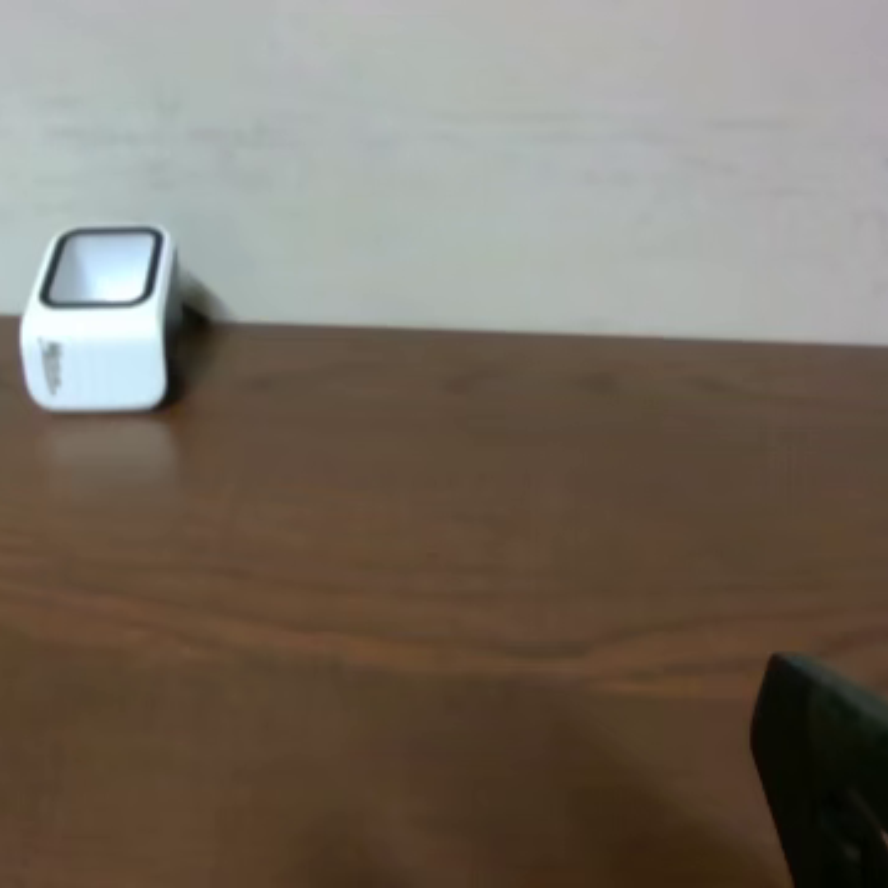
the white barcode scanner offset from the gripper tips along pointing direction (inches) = 16
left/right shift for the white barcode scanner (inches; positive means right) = -6
